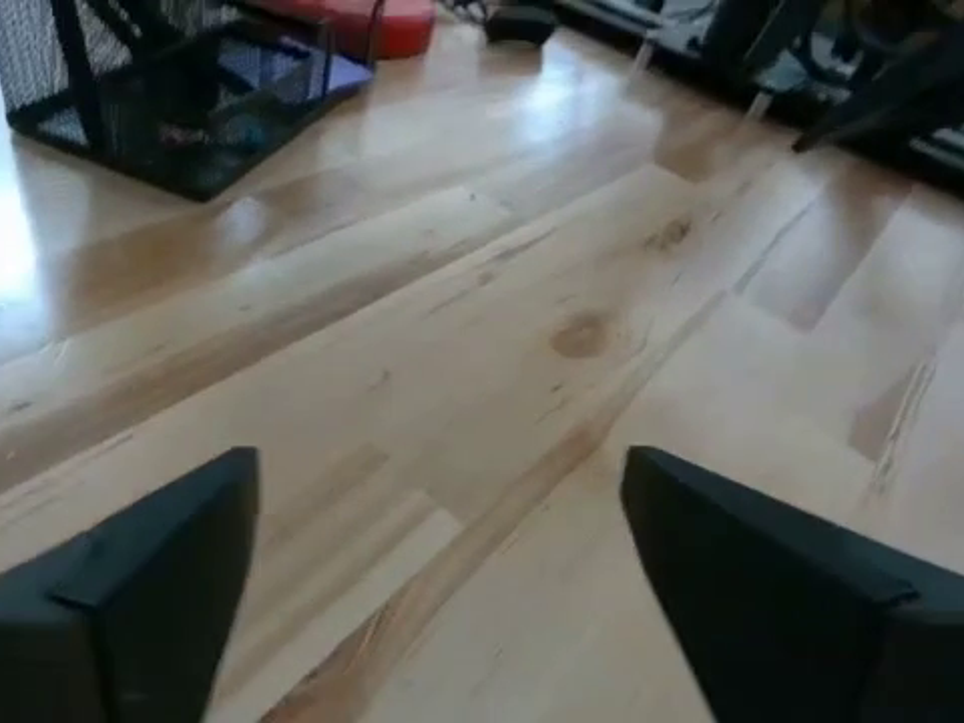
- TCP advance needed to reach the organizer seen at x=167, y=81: 9.6 inches
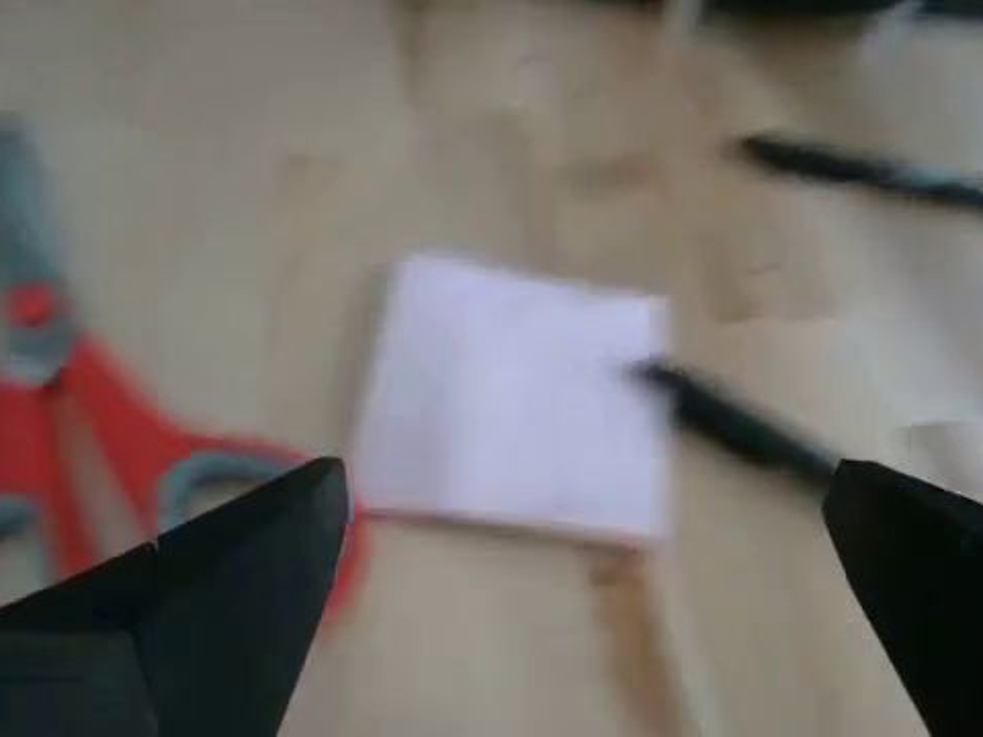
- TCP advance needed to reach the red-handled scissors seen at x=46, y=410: 1.4 inches
